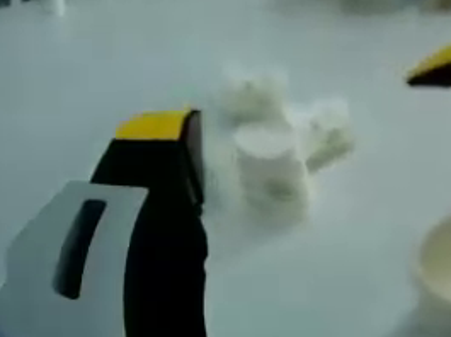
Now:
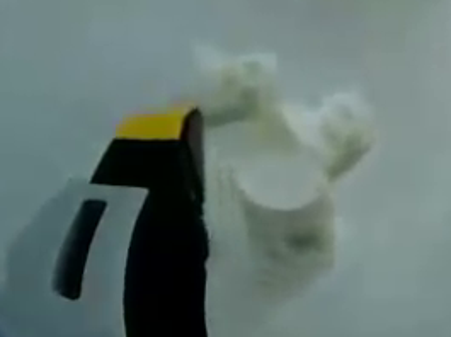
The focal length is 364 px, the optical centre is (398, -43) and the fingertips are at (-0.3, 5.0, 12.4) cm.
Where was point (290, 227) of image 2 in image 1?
[268, 176]
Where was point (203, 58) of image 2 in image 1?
[227, 80]
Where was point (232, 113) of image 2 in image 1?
[245, 116]
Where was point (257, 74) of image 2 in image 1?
[271, 84]
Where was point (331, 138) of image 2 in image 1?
[315, 130]
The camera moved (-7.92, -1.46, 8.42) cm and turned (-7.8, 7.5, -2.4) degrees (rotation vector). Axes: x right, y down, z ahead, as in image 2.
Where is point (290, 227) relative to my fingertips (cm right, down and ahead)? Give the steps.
In image 1: (268, 176)
Lens distortion: too large to triangulate
Depth by eye ~ 14.8 cm
Right of the camera ~ -5.8 cm
Down from the camera ~ 14.4 cm
From the fingertips = (right, down, depth) - fingertips = (-5.8, 14.4, 14.8) - (-0.3, 5.0, 12.4) = (-5.5, 9.4, 2.4) cm
Between the fingers? no
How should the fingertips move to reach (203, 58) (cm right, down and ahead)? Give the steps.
In image 1: (227, 80)
Lens distortion: too large to triangulate
Depth by eye ~ 27.7 cm
Right of the camera ~ -17.1 cm
Down from the camera ~ 8.9 cm
From the fingertips = (right, down, depth) - fingertips = (-17.1, 8.9, 27.7) - (-0.3, 5.0, 12.4) = (-16.8, 3.9, 15.3) cm
Between the fingers? no
